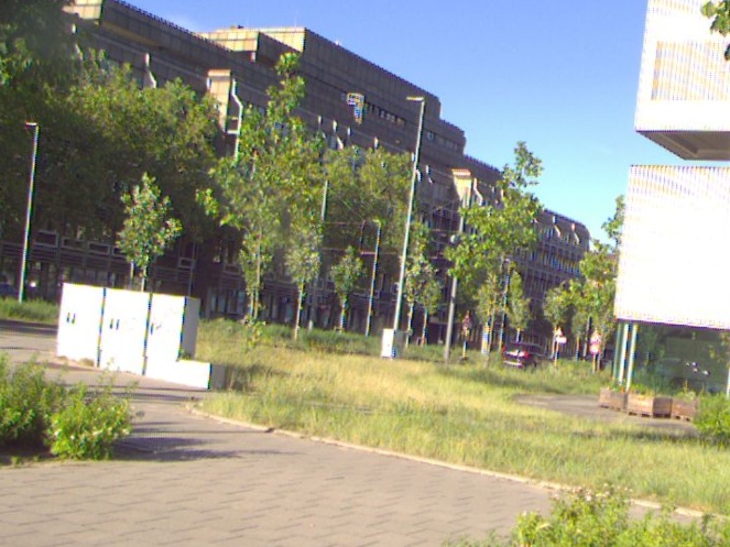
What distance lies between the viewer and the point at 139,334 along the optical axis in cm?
1994

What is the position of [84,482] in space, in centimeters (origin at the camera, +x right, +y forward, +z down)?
(-196, 799, 145)

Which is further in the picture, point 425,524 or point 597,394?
point 597,394

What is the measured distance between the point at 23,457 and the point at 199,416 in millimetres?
4187

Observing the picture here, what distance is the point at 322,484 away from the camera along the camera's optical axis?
8714 millimetres

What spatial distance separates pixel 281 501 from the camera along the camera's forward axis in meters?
7.86

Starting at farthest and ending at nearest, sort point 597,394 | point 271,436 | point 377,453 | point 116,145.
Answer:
point 116,145 > point 597,394 > point 271,436 > point 377,453

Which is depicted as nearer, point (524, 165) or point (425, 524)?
point (425, 524)

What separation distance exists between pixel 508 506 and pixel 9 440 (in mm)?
3965

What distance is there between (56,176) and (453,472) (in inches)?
2549

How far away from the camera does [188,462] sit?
9295mm

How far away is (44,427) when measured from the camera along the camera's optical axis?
9.35 meters

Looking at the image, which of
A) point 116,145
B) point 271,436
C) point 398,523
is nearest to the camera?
point 398,523

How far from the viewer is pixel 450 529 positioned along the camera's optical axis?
7.37 m

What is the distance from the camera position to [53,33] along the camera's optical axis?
9.61 meters

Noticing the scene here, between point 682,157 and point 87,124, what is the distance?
45.7m

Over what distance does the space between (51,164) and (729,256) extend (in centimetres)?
5635

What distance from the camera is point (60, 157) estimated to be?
71604 mm

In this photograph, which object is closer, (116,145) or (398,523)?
(398,523)

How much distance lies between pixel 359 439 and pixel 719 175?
25.1 meters

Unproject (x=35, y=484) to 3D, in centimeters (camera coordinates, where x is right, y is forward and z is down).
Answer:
(-222, 774, 142)

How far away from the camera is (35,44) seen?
9396 millimetres

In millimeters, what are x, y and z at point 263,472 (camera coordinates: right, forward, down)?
(-811, 9076, 1598)
